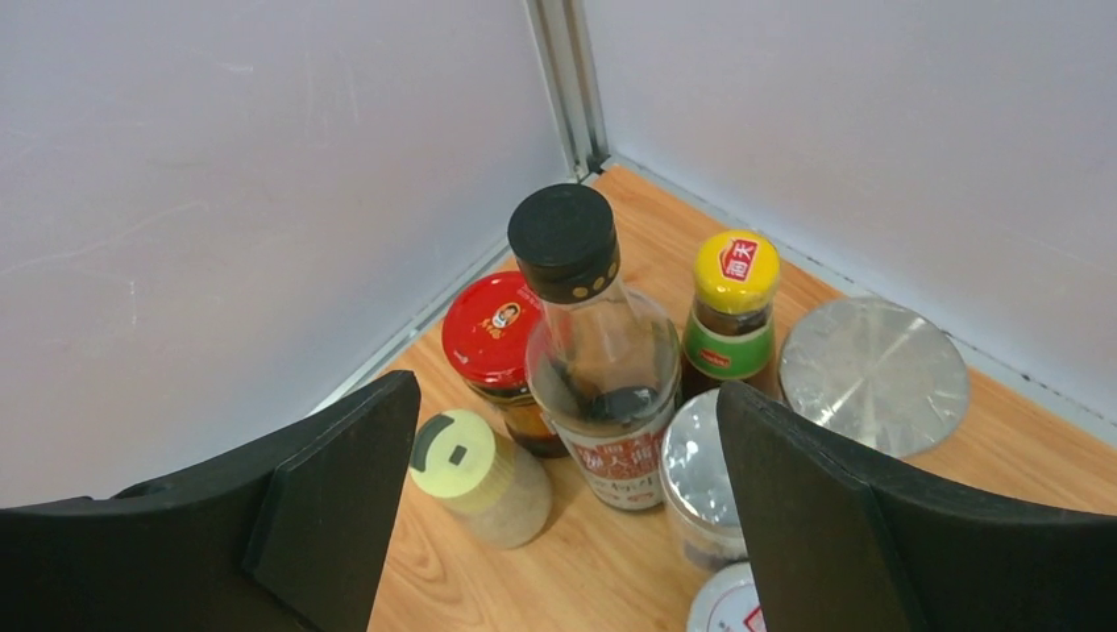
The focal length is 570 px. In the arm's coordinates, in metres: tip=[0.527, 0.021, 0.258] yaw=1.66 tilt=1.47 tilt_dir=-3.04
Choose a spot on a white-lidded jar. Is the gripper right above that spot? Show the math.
White-lidded jar: at (704, 519)
Going straight down, the gripper lands at: (629, 569)
Offset right in the picture ≈ 0.038 m
Offset up in the picture ≈ -0.010 m, ignoring height (the point only appears above the landing spot because of the viewpoint)
Picture right, in the arm's axes = (cos(yaw), sin(yaw)) = (cos(1.66), sin(1.66)) = (-0.089, 0.996)
Picture up, in the arm's axes = (-sin(yaw), cos(yaw)) = (-0.996, -0.089)
Move = offset right × picture right + offset up × picture up = 0.038 × (-0.089, 0.996) + (-0.010) × (-0.996, -0.089) = (0.007, 0.039) m
Target = tip + move = (0.527, 0.021) + (0.007, 0.039) = (0.534, 0.060) m
Length of the move = √(0.007² + 0.039²) = 0.040 m
Lined up (within 0.02 m)? 0.040 ≥ 0.02, so no
